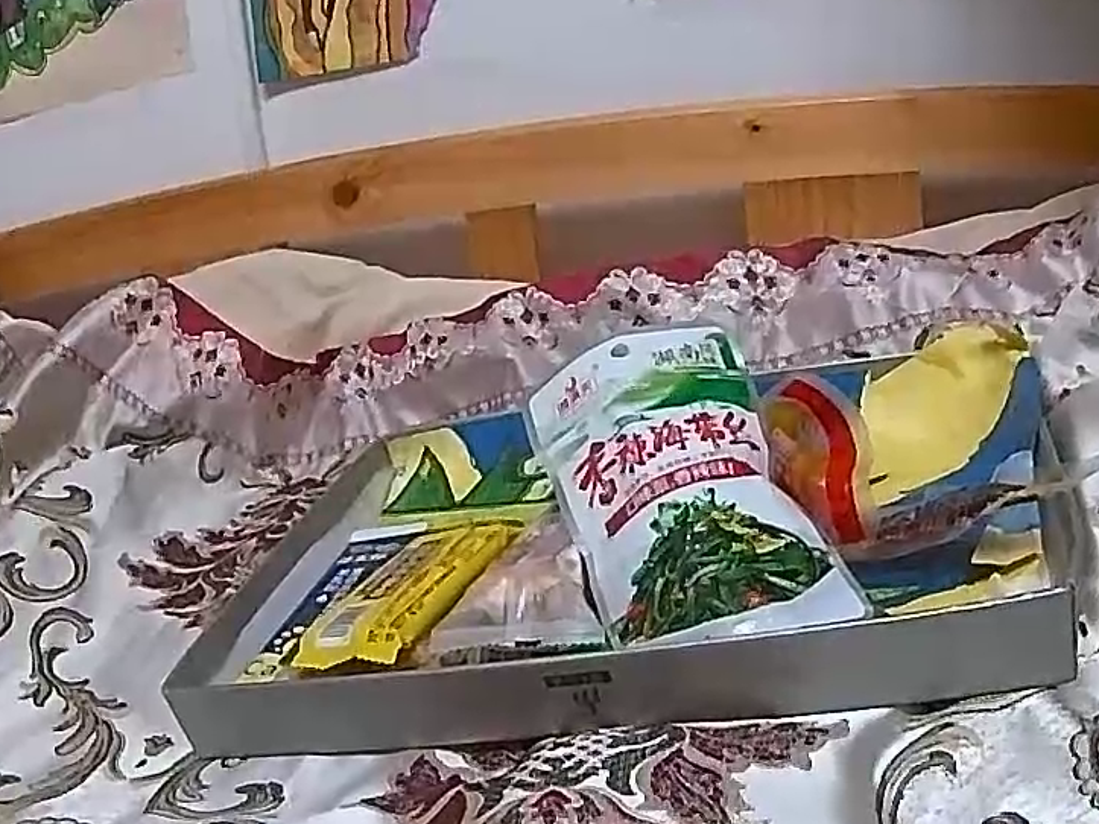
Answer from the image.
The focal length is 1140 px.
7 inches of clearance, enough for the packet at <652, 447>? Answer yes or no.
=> yes
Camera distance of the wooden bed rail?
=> 28.1 inches
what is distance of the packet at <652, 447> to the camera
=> 16.4 inches
